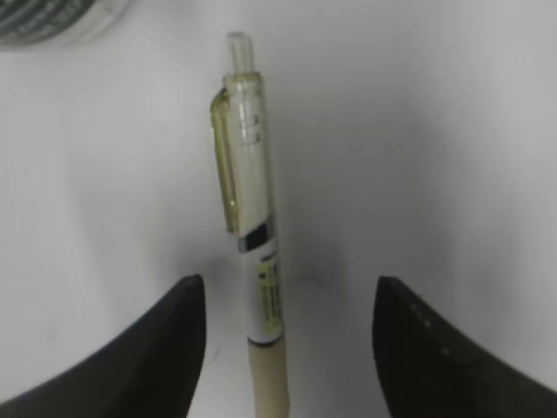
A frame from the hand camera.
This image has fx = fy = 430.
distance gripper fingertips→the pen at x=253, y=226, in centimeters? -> 2.5 centimeters
